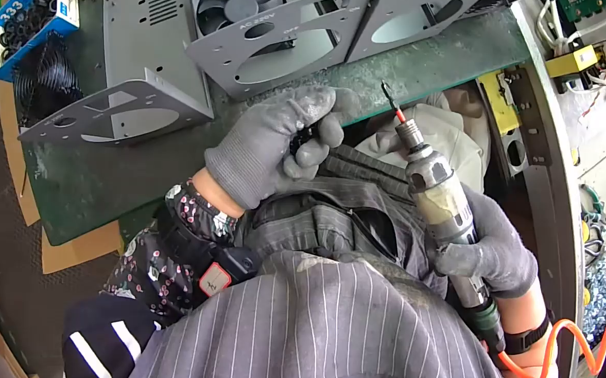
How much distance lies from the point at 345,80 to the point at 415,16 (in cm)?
11.3

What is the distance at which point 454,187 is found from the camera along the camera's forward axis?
0.23 metres

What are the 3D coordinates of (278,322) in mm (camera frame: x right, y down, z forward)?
(-17, 93, 205)

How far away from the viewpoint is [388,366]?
18.8 centimetres

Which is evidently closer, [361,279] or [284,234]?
[361,279]

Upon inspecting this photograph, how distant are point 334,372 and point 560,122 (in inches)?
16.57

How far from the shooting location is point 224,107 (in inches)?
12.22

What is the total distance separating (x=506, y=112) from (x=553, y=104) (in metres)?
0.08

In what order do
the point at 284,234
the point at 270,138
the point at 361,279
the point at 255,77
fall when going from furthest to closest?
the point at 284,234 → the point at 255,77 → the point at 270,138 → the point at 361,279

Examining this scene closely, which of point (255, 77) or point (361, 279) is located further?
point (255, 77)

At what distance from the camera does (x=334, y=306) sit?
0.20 m

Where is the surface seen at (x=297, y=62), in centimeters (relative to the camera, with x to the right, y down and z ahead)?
(-0.6, -12.6, 29.8)

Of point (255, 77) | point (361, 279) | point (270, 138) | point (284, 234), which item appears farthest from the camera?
point (284, 234)

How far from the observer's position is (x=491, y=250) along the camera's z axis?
0.21 m

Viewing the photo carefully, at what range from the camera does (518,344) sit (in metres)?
0.26

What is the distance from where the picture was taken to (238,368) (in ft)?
0.56

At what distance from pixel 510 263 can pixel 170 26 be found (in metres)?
0.40

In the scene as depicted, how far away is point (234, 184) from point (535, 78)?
0.41m

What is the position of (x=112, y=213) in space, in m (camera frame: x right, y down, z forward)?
(-0.225, 0.033, 0.325)

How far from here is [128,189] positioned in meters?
0.32

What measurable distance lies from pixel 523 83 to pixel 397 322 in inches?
15.11

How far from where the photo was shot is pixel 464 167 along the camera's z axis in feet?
1.43
